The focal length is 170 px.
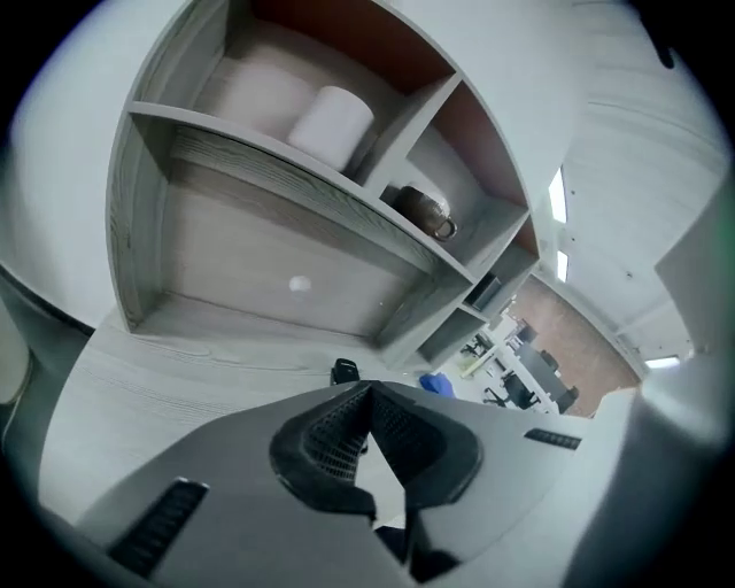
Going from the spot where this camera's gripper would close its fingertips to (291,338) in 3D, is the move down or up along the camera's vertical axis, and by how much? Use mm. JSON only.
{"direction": "down", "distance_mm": 50}

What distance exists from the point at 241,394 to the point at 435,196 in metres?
0.458

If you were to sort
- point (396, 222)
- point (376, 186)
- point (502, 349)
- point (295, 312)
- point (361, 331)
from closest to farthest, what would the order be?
point (376, 186) → point (396, 222) → point (295, 312) → point (361, 331) → point (502, 349)

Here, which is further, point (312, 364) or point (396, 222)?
point (312, 364)

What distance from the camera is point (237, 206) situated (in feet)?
0.794

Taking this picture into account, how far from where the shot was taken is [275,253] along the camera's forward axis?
31.9 cm

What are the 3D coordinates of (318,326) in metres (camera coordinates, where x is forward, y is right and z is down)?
(0.473, -0.139, 0.090)

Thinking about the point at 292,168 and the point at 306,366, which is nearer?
the point at 292,168

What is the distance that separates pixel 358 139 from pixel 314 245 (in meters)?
0.214

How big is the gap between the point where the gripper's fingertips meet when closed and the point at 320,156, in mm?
231

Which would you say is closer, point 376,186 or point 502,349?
point 376,186

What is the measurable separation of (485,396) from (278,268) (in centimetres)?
291.6

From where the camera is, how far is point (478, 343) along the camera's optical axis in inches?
119.64

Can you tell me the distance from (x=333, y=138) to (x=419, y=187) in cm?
15.9

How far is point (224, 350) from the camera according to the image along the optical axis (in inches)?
10.33

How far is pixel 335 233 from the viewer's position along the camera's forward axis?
33.9 cm

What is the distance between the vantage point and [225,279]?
12.09 inches

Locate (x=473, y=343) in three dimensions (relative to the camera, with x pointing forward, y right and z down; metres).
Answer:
(3.159, 2.162, 1.006)

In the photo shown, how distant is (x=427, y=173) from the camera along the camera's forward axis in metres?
0.311

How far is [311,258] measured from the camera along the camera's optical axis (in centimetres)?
35.4

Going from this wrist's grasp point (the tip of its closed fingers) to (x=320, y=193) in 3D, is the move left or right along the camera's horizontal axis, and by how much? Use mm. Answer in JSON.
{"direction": "left", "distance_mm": 88}

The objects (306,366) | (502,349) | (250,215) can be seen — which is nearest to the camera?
(250,215)

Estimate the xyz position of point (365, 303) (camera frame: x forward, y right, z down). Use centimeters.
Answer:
(48.0, -0.6, 2.5)

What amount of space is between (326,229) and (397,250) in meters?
0.166

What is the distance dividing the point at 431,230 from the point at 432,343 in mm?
523

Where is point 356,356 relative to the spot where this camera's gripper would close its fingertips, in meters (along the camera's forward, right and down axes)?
(0.355, -0.040, 0.118)

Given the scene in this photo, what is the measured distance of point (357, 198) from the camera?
19.2cm
